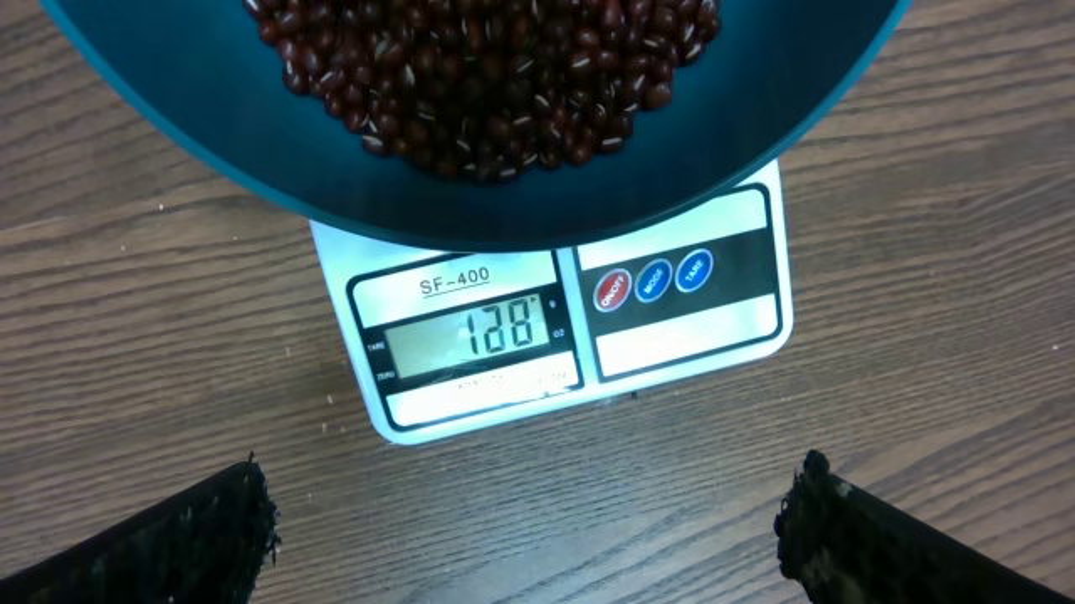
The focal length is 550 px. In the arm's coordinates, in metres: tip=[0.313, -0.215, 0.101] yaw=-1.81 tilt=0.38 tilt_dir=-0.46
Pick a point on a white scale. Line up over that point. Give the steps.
White scale: pixel (494, 338)
Going straight down, the gripper lands at: (513, 378)
Offset right in the image ≈ -0.006 m
Offset up in the image ≈ 0.014 m
Image right, in the arm's axes = (cos(yaw), sin(yaw)) = (cos(-1.81), sin(-1.81)) = (-0.237, -0.972)
Image up, in the arm's axes = (-sin(yaw), cos(yaw)) = (0.972, -0.237)
Move = offset right · image right + offset up · image up = -0.006 · (-0.237, -0.972) + 0.014 · (0.972, -0.237) = (0.015, 0.003) m
Goal = tip + move = (0.313, -0.215) + (0.015, 0.003) = (0.328, -0.212) m
Distance to move = √(0.015² + 0.003²) = 0.015 m
Lined up already (within 0.02 m)? 0.015 < 0.02, so yes
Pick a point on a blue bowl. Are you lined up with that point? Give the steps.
Blue bowl: pixel (177, 51)
Going straight down, the gripper lands at: (513, 378)
Offset right in the image ≈ -0.070 m
Offset up in the image ≈ 0.082 m
Image right, in the arm's axes = (cos(yaw), sin(yaw)) = (cos(-1.81), sin(-1.81)) = (-0.237, -0.972)
Image up, in the arm's axes = (-sin(yaw), cos(yaw)) = (0.972, -0.237)
Move = offset right · image right + offset up · image up = -0.070 · (-0.237, -0.972) + 0.082 · (0.972, -0.237) = (0.096, 0.049) m
Goal = tip + move = (0.313, -0.215) + (0.096, 0.049) = (0.409, -0.166) m
Distance to move = √(0.096² + 0.049²) = 0.108 m
Lined up (within 0.02 m)? 0.108 ≥ 0.02, so no
